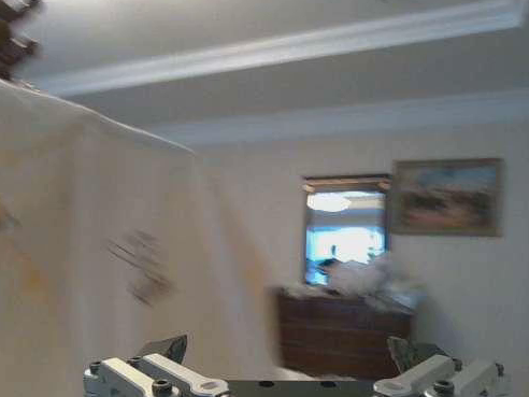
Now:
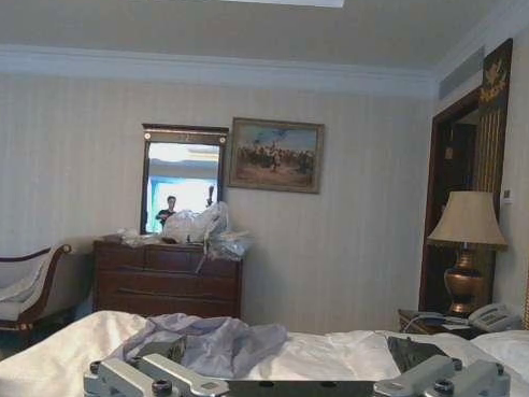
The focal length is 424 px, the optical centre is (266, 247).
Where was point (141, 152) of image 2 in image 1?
[302, 204]
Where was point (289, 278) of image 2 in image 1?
[469, 333]
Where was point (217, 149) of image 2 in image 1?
[380, 195]
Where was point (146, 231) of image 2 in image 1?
[310, 283]
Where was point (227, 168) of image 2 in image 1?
[392, 214]
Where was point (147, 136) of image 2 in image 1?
[308, 188]
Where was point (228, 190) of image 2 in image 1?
[394, 238]
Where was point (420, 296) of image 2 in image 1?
out of view
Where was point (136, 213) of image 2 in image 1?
[299, 265]
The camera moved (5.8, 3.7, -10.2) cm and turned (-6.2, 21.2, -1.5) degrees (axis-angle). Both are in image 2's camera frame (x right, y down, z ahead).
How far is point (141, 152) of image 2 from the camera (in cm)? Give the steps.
Match in image 1: (302, 204)
Lens distortion: small
Without the rotation = (302, 204) rotated by (6.2, -21.2, 1.5) degrees = (143, 153)
Disparity in x = 143 - 141 = 2 px, too small to triangulate
Depth ~ 368.7 cm
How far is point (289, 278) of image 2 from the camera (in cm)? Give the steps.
Match in image 1: (469, 333)
Lens distortion: small
Without the rotation = (469, 333) rotated by (6.2, -21.2, 1.5) degrees = (295, 283)
Disparity in x = 295 - 289 = 6 px, too small to triangulate
Depth ~ 373.3 cm
